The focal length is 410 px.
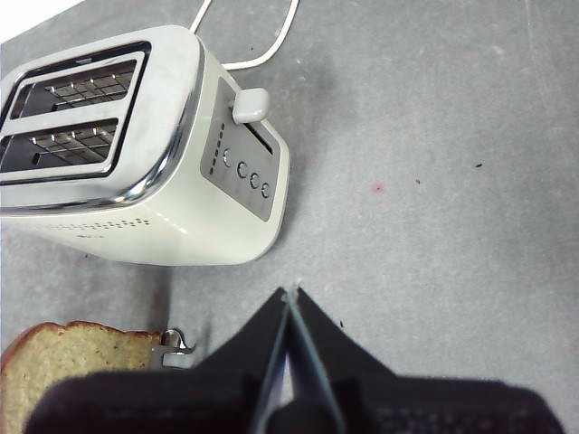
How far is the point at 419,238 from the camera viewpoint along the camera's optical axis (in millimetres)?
358

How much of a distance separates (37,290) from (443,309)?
491 millimetres

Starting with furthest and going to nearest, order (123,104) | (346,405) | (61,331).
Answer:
(61,331), (123,104), (346,405)

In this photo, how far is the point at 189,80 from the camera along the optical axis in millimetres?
281

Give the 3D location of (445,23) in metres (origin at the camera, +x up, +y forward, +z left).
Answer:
(0.198, 0.423, -0.154)

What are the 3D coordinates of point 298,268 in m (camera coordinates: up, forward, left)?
(-0.051, 0.393, -0.002)

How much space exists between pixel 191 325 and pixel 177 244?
119 millimetres

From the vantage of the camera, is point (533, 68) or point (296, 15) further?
point (296, 15)

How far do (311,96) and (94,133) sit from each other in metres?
0.236

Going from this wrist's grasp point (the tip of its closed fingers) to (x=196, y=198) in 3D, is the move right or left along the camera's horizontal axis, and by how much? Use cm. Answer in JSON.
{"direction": "left", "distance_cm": 7.0}

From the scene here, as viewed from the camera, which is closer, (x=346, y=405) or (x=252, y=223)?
(x=346, y=405)

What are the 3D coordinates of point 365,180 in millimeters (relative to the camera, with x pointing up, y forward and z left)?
(34, 398, -67)

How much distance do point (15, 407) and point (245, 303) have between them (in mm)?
196

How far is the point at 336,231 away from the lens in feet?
1.282

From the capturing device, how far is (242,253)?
0.370 metres

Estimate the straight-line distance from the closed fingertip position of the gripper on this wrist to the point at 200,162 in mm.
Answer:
173

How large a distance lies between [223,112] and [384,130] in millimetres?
177

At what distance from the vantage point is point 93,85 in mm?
341

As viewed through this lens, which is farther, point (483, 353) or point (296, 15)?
point (296, 15)

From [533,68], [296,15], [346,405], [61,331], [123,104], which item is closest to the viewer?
[346,405]

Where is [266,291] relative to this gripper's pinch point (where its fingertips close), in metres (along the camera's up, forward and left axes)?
(-0.048, 0.264, 0.029)

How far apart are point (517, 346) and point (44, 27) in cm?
91.1

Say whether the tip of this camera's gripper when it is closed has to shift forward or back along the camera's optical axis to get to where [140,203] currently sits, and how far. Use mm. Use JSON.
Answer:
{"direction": "forward", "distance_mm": 132}

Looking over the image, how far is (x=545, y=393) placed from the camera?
28.5cm

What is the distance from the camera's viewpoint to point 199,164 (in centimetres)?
28.1

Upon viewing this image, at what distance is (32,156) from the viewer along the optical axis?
0.346m

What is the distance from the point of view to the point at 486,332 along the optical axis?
31.3cm
